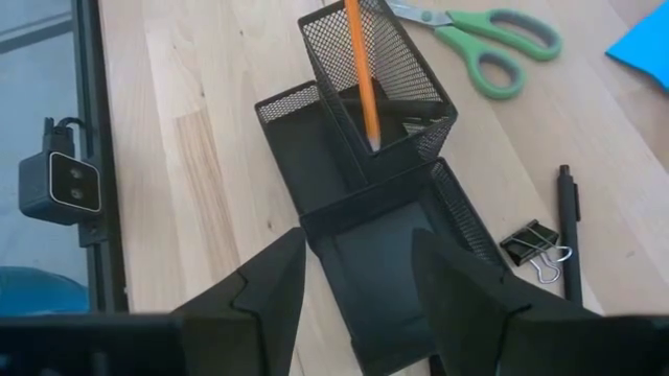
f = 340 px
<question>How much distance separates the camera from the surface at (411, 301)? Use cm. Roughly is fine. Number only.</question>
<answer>24</answer>
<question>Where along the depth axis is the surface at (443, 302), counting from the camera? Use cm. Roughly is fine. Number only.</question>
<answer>9</answer>
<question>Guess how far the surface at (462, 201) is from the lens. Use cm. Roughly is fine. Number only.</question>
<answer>22</answer>
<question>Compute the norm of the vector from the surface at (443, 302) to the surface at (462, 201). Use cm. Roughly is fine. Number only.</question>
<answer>15</answer>
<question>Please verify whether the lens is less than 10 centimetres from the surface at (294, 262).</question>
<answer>Yes.</answer>
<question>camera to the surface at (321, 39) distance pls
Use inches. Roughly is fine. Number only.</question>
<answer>9</answer>
